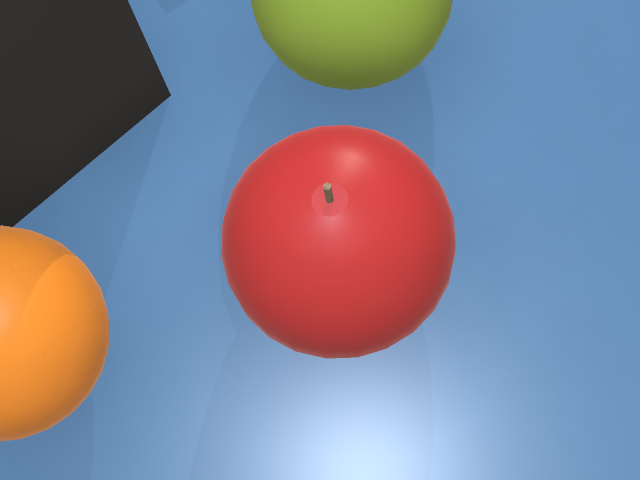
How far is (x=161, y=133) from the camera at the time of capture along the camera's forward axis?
420 millimetres

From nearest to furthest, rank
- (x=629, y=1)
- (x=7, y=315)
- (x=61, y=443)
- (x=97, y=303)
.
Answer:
(x=7, y=315) → (x=97, y=303) → (x=61, y=443) → (x=629, y=1)

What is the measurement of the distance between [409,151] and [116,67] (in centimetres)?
11.8

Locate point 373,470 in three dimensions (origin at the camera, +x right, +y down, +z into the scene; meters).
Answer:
(0.019, 0.082, 0.364)

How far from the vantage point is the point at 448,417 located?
1.209 ft

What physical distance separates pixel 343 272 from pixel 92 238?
131 millimetres

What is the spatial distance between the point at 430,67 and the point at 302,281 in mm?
139

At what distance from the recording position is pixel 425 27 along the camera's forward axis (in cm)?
37.4

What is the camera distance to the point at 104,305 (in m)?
0.361

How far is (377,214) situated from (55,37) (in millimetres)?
126

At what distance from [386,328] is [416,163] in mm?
55

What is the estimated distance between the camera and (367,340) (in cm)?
33.4

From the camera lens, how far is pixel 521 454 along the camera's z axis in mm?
362

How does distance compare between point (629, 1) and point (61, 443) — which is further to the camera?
point (629, 1)

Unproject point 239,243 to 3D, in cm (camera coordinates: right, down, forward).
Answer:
(-2.6, 0.1, 33.3)

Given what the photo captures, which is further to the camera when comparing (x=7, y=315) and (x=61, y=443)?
(x=61, y=443)

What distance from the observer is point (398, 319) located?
1.087ft

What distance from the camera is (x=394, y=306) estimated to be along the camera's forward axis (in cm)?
32.7

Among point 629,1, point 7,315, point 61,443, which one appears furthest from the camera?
point 629,1

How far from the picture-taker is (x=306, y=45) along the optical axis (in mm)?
372

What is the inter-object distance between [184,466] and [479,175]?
6.18 inches

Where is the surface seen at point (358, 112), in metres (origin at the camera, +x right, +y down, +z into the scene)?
(0.016, -0.051, 0.416)
